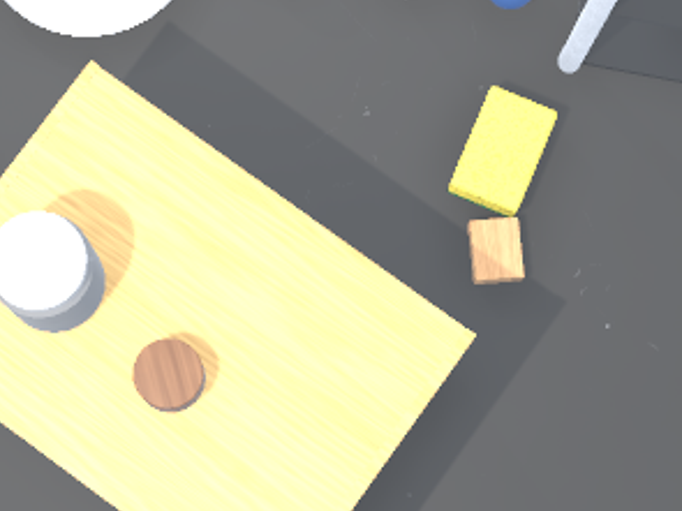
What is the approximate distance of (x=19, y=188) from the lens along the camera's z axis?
1357 millimetres

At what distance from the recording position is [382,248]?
5.161 ft

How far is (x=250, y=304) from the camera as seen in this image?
4.420ft

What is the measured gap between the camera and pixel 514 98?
5.120 ft

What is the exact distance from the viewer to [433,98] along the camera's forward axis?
1.595m

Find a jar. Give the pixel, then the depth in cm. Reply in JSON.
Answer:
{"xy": [45, 271], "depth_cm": 124.0}

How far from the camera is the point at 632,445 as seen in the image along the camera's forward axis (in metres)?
1.552

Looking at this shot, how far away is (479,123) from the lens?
155.6 centimetres
